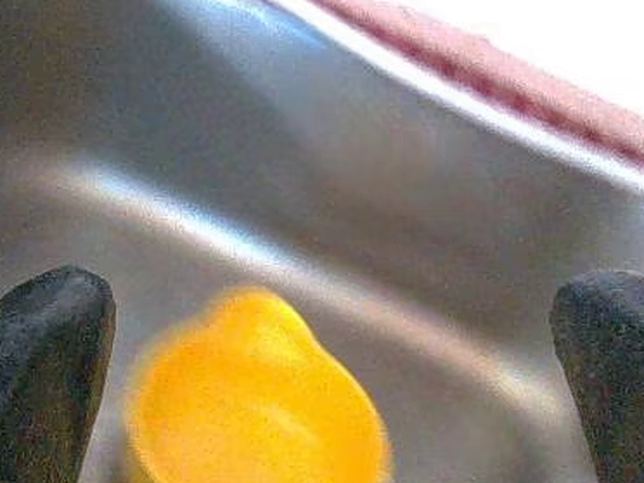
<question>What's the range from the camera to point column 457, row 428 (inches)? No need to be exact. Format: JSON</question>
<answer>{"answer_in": 14}</answer>
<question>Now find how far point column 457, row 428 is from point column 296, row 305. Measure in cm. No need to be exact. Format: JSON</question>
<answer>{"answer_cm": 11}</answer>
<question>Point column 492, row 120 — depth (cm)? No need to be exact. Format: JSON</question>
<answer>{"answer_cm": 33}</answer>
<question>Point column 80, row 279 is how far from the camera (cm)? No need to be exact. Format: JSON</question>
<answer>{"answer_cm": 9}</answer>
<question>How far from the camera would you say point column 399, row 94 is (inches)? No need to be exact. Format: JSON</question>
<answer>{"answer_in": 13}</answer>
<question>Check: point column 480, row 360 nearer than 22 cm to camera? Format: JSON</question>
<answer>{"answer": false}</answer>
